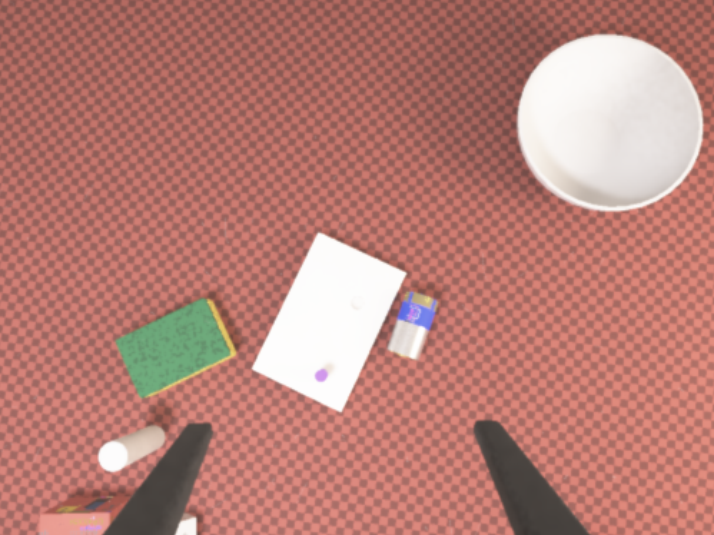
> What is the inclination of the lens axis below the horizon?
approximately 81 degrees
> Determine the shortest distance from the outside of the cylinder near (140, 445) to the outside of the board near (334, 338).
approximately 11.2cm
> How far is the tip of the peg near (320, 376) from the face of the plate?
approximately 2.1cm
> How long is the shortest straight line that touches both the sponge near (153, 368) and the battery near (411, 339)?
approximately 15.2cm
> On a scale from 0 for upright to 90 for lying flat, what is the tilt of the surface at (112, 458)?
approximately 90 degrees
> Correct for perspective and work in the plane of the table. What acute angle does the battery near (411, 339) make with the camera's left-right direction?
approximately 71 degrees
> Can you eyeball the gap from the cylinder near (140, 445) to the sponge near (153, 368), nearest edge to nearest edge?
approximately 3.0cm
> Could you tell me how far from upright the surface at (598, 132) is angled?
approximately 90 degrees
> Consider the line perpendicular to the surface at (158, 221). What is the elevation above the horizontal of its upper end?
approximately 90 degrees
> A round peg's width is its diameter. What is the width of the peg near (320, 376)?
approximately 1.3cm
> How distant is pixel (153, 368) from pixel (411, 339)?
approximately 25.0cm
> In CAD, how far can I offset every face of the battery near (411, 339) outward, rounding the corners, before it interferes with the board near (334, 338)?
approximately 0.9cm
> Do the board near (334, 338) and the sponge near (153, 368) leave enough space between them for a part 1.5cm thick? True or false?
true
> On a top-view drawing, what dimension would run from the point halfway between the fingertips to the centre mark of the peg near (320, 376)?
approximately 2.5cm
